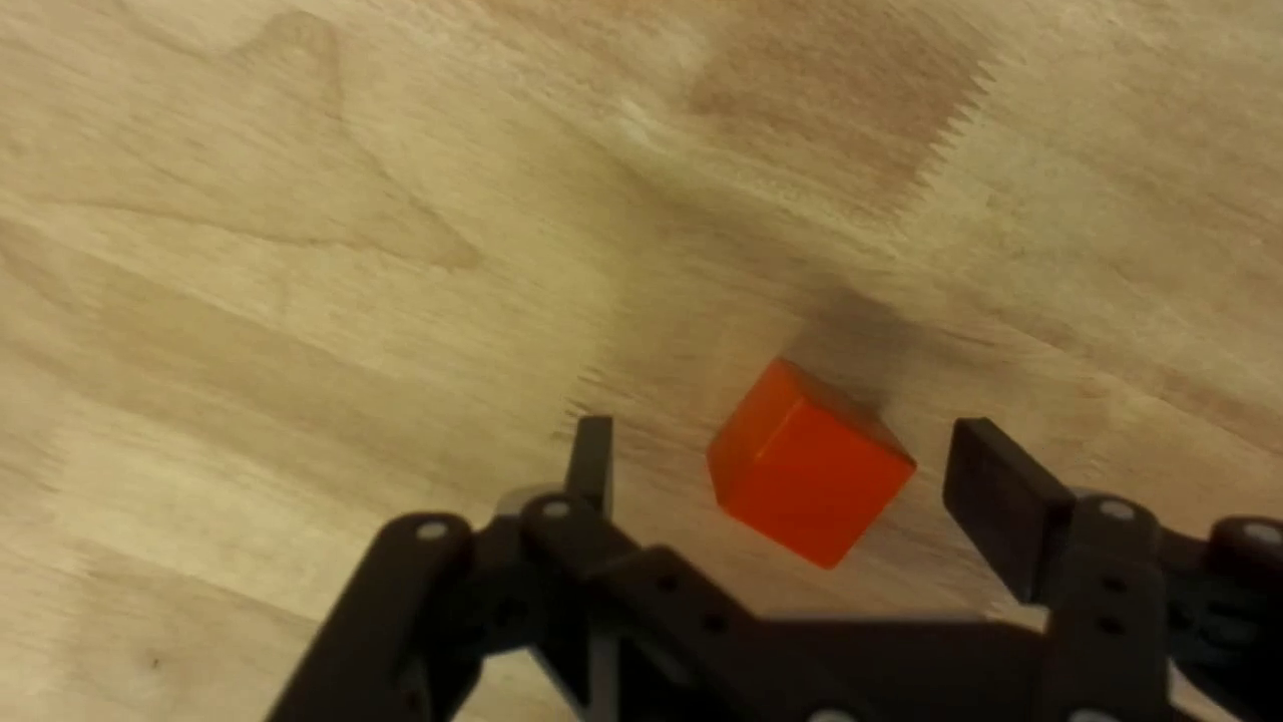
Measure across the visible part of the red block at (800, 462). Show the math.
True size ≈ 4.1 cm
Endpoints: (734, 412), (875, 519)
Apparent size = √((875 − 734)² + (519 − 412)²) = 177 px
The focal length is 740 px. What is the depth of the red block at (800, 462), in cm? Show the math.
Distance = focal length × true size ÷ apparent size = 740 × 4.1 ÷ 177 = 17.1 cm
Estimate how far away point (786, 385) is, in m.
0.165
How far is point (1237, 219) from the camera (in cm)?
17.2
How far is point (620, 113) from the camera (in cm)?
16.4
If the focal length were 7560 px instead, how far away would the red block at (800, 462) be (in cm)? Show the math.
Distance = focal length × true size ÷ apparent size = 7560 × 4.1 ÷ 177 = 175.1 cm
